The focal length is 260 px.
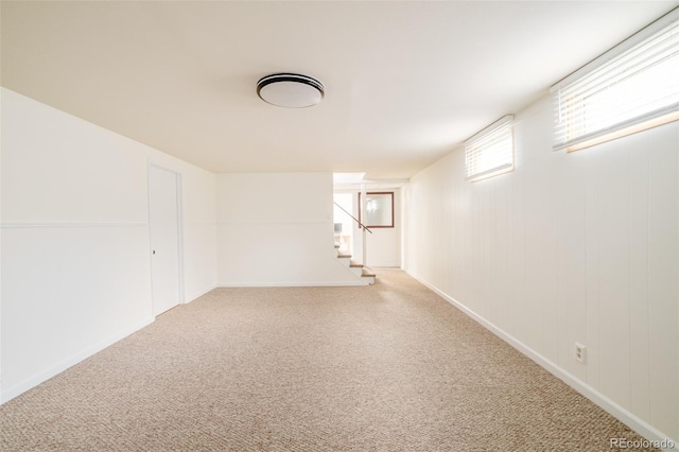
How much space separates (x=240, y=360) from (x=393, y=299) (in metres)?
2.57

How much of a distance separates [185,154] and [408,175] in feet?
14.2

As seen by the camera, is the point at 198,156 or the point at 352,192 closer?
the point at 198,156

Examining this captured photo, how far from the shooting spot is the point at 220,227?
5.30 m

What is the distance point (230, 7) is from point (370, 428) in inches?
91.5

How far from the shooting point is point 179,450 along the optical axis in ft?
4.66

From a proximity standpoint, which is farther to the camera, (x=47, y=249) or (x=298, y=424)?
(x=47, y=249)

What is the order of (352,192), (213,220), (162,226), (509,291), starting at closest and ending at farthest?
(509,291), (162,226), (213,220), (352,192)

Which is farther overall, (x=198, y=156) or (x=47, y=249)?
(x=198, y=156)

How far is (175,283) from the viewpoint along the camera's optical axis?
13.1 ft

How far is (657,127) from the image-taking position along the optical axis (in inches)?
54.4

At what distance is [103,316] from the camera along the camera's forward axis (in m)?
2.64

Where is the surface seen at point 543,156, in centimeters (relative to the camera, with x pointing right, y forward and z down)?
(167, 216, -57)

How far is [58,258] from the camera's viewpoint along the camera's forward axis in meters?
2.23

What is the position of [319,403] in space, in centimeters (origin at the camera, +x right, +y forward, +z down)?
(-13, 178, 120)

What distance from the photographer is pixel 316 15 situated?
4.11ft

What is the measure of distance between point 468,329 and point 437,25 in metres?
2.93

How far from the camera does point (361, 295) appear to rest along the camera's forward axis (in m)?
4.53

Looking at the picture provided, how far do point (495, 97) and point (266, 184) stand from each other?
13.6 feet

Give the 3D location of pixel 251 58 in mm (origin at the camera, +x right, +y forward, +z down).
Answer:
(-526, 1585, -1005)

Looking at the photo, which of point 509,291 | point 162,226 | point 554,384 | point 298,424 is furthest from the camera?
point 162,226

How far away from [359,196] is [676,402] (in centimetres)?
632

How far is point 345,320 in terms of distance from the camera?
3324 millimetres
